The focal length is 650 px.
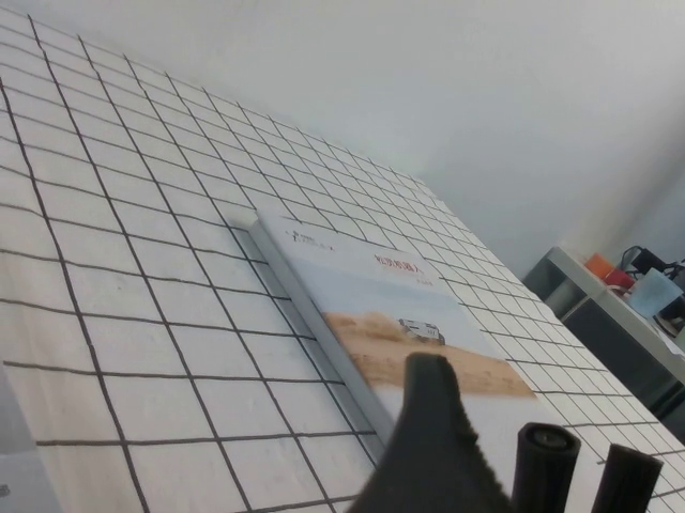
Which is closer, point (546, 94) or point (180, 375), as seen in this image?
point (180, 375)

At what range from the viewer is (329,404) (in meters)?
0.382

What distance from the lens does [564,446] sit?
179 millimetres

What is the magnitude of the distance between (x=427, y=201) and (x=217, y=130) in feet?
1.232

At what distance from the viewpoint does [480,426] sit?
0.430 metres

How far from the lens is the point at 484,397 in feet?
1.544

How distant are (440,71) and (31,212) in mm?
669

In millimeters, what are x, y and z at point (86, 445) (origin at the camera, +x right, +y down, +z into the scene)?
(-100, 72, 262)

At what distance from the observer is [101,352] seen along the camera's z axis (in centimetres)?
30.9

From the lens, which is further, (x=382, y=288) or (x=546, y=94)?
(x=546, y=94)

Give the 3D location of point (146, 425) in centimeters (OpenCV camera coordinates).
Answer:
(-8.4, 7.1, 28.8)

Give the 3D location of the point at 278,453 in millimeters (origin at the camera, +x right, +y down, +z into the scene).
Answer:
(-28, 94, 323)

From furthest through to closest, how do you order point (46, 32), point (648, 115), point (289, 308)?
point (648, 115) > point (46, 32) > point (289, 308)

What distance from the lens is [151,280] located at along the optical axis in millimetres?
379

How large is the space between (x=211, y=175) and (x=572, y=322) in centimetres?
99.4

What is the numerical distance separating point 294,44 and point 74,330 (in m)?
0.555

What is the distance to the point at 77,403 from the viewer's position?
276 millimetres

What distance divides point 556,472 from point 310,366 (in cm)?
23.9

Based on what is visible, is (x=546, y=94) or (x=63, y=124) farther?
(x=546, y=94)

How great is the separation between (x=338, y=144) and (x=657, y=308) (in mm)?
746

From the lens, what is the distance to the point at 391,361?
1.412 feet

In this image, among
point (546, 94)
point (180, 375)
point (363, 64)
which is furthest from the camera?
point (546, 94)

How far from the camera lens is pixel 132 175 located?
47.2 centimetres
